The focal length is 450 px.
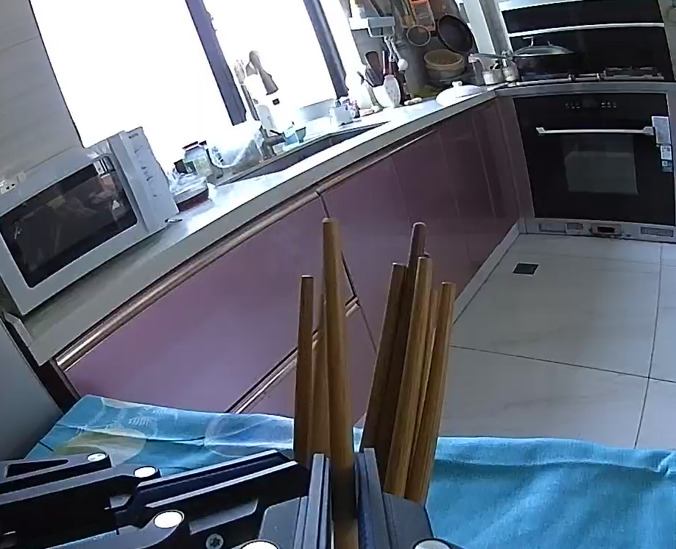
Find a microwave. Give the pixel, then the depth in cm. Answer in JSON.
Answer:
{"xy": [71, 223], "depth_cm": 82.7}

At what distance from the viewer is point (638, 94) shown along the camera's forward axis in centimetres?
157.5

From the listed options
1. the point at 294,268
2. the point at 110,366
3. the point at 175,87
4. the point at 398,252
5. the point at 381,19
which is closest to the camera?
the point at 110,366

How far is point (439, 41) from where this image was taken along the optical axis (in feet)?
7.863

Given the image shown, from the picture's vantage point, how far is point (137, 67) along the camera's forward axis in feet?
4.629

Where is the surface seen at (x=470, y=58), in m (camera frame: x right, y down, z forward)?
(0.748, -1.285, 2.347)

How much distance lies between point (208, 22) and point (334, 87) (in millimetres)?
818

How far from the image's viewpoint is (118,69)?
1351 mm

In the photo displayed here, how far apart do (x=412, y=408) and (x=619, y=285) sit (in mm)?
1897

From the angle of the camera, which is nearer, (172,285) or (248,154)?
(172,285)

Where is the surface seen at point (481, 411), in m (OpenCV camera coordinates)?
(0.445, 0.410, 1.292)

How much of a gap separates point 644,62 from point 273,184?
2045mm

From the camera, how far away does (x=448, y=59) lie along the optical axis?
2.411 m

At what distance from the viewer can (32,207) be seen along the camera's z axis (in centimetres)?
76.2

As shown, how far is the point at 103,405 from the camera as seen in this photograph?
1.692 feet

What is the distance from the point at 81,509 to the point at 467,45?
2833 millimetres

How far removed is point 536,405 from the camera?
4.046ft

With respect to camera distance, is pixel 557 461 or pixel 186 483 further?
pixel 557 461
